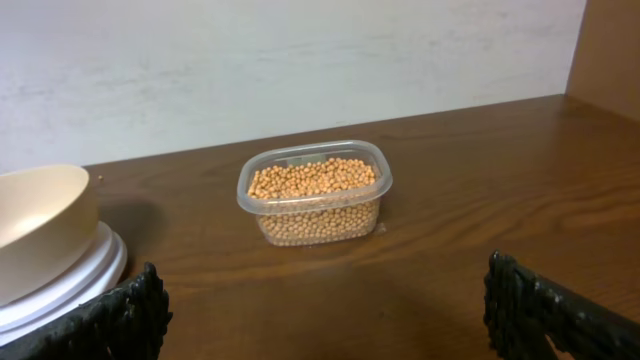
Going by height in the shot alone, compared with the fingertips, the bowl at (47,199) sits higher.
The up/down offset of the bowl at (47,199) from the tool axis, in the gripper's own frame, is 0.102 metres down.
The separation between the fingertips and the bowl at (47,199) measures 0.406 metres.
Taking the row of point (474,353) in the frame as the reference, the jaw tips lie above it.
